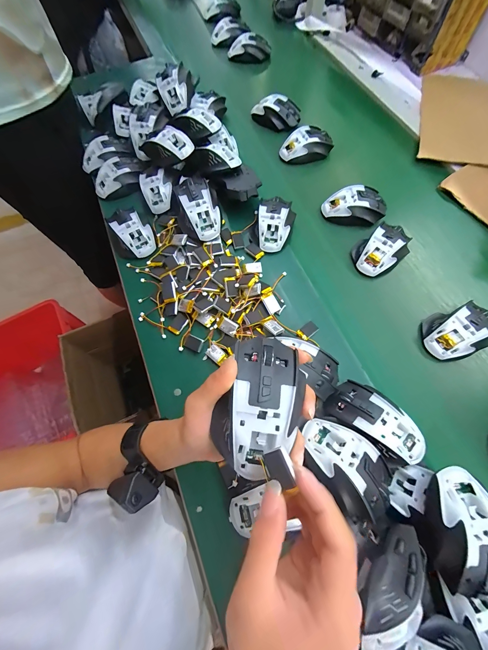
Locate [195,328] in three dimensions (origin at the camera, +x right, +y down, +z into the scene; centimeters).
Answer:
(-7.7, 0.6, 41.3)

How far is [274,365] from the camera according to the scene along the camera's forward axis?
22.3 centimetres

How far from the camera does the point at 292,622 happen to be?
5.85 inches

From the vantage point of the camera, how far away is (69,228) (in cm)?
67.5

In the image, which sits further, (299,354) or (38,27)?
(38,27)

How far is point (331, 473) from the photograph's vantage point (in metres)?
0.273

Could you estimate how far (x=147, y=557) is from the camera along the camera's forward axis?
278mm

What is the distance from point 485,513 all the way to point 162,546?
0.341m

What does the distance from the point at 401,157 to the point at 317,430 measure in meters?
0.670

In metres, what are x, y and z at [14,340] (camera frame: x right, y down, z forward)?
(-0.832, 0.055, 0.942)

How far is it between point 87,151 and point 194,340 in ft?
1.599

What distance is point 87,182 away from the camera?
1.965 ft

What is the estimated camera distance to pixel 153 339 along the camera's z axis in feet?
1.381

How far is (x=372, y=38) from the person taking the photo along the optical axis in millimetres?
755

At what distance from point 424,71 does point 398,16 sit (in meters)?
0.140

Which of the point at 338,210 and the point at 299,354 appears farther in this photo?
the point at 338,210

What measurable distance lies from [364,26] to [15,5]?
837 millimetres

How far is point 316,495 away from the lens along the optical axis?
0.540 ft

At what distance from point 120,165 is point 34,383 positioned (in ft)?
3.037

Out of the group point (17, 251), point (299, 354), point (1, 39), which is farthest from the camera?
point (17, 251)

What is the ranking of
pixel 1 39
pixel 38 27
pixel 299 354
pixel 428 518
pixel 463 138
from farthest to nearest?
pixel 463 138
pixel 38 27
pixel 1 39
pixel 428 518
pixel 299 354

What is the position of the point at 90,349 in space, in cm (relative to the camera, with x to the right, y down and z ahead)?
(-50.0, 8.1, 85.0)

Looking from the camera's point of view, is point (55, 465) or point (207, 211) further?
point (207, 211)
